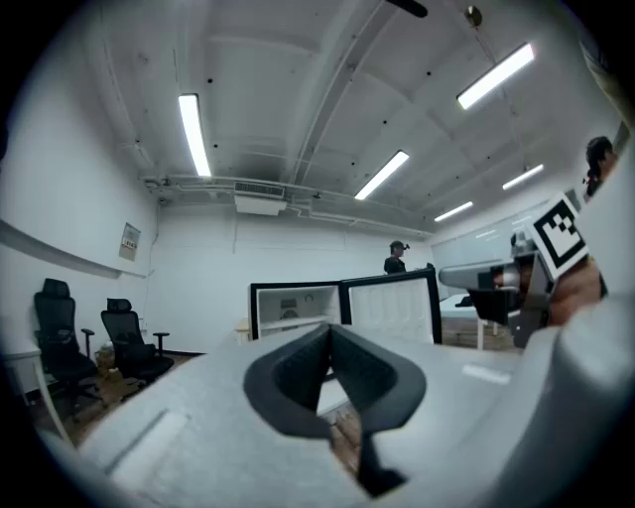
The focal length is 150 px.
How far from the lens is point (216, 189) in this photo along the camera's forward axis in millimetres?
2266

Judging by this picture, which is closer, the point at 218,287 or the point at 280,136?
the point at 280,136

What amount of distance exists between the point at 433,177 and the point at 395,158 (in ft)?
7.043

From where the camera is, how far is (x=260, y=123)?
1605 mm

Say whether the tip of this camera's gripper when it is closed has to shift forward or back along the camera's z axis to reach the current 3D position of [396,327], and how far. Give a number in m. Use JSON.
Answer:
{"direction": "forward", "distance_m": 0.438}

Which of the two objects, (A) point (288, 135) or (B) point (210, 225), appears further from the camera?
(B) point (210, 225)

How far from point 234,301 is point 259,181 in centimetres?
209.7

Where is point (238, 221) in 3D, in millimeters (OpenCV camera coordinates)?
(-1641, -615, 2726)

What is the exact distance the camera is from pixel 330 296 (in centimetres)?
74.6

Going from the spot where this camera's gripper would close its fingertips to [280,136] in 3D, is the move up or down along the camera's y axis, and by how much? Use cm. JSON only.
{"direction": "up", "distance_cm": 178.8}

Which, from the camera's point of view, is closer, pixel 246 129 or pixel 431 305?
pixel 431 305

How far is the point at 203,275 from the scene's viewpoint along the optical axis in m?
2.268

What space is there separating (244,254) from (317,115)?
252.5 centimetres

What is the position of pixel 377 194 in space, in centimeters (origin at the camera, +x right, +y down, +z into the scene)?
(149.1, -153.2, 368.9)

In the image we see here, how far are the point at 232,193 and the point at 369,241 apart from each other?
3353mm

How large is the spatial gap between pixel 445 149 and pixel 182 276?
557.4 cm

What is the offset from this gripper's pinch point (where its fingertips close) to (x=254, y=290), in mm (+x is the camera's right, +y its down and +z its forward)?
(-267, 93, 434)

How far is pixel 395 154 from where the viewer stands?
5.576 feet

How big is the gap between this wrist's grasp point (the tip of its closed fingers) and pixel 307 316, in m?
0.793

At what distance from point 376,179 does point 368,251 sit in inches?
79.06

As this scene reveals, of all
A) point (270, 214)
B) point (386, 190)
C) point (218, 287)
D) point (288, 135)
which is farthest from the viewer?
point (386, 190)

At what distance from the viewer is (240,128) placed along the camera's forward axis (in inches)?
63.20

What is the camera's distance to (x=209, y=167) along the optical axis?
62.14 inches

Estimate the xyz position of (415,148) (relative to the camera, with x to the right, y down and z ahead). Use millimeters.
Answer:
(1781, -1982, 2223)

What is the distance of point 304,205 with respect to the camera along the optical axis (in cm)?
285.6

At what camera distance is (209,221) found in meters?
2.493

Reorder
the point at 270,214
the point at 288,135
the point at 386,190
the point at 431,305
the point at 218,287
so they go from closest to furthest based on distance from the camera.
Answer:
the point at 431,305 → the point at 288,135 → the point at 218,287 → the point at 270,214 → the point at 386,190
